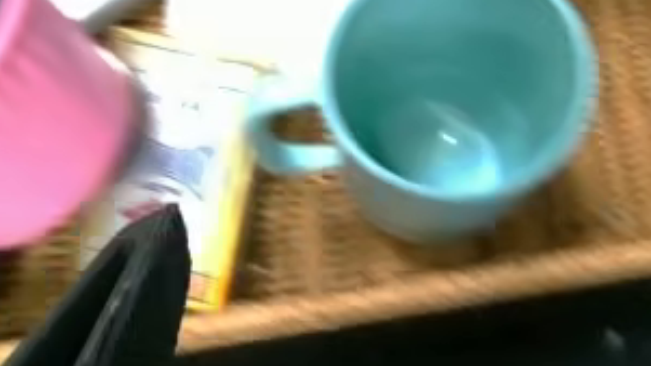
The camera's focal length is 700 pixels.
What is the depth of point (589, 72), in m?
0.20
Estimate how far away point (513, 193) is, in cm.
19.7
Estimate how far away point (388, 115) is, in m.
0.28
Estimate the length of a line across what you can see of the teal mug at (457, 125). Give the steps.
Physical size: about 7.6 cm
Edges: (344, 12), (526, 194)
Size in the image = sqrt((526 - 344)^2 + (194 - 12)^2) = 257 px
